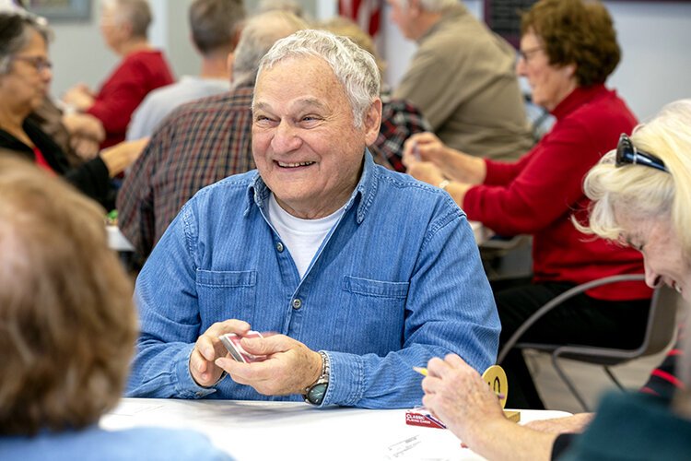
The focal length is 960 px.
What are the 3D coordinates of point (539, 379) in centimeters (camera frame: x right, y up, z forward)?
(103, -79, 512)

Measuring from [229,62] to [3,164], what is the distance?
249cm

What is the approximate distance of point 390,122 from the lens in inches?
158

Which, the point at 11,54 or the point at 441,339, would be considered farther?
the point at 11,54

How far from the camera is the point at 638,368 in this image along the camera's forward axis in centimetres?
522

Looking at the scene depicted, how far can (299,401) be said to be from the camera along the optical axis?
2.00m

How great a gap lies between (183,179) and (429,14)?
2551 mm

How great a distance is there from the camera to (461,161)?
157 inches

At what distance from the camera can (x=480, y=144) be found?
4.90 m

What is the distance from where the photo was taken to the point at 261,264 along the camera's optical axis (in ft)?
6.86

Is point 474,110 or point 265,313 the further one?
point 474,110

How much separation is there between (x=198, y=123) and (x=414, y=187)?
1.23 meters

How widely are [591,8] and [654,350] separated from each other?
4.32 feet

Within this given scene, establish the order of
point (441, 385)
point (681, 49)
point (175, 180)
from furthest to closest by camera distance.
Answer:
point (681, 49), point (175, 180), point (441, 385)

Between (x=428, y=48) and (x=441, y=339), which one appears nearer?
(x=441, y=339)

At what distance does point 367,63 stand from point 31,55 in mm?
2242

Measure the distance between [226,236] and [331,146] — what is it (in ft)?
1.00

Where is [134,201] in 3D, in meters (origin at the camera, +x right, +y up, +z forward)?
(-0.73, 0.10, 3.33)

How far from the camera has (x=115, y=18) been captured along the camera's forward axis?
6.52m

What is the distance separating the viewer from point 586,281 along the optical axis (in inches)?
140

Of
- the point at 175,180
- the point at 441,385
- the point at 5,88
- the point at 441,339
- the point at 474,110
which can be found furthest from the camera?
the point at 474,110

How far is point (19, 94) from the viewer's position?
385 centimetres

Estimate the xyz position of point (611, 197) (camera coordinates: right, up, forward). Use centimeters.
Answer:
(56, 7, 202)
